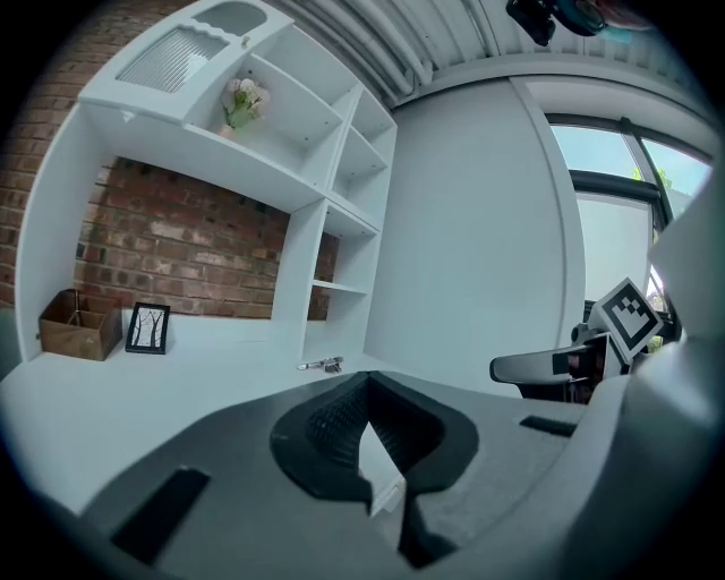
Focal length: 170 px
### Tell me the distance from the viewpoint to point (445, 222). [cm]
82.6 cm.

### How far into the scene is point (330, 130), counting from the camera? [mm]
505 mm.

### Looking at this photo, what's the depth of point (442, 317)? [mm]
784 mm.

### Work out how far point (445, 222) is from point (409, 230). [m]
0.214 m.

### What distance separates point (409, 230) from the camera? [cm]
96.0 cm.

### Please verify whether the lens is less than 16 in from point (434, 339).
No.

